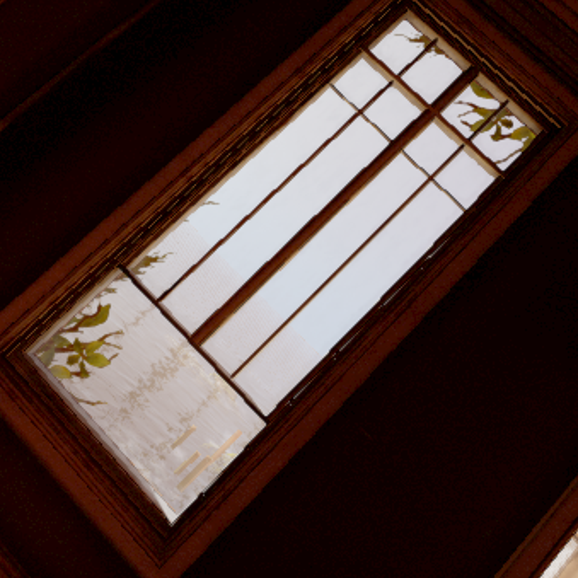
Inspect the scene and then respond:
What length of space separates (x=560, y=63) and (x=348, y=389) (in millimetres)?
1865

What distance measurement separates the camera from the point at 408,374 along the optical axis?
2400 mm

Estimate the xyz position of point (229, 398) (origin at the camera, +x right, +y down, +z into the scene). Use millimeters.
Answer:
(-7551, 14138, 76251)

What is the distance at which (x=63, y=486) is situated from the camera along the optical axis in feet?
7.86

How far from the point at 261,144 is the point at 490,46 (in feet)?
4.01

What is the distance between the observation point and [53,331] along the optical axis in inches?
105

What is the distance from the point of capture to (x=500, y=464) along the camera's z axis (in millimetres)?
2339

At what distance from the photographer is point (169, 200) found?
2536 mm

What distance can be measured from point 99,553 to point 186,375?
2767 inches

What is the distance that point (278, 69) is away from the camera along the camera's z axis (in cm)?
253

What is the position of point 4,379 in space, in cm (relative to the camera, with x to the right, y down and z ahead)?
(-117, 36, 246)

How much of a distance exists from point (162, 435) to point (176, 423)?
5.34 m

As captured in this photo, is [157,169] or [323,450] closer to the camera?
[323,450]

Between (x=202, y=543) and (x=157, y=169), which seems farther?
(x=157, y=169)

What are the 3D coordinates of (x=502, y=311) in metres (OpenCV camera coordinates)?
(0.97, 0.09, 2.40)

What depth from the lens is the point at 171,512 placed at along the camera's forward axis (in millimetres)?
2546

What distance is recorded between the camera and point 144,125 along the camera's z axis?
259 cm

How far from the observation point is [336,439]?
239 cm

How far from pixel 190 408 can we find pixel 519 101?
199 feet

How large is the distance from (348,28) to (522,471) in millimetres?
2168
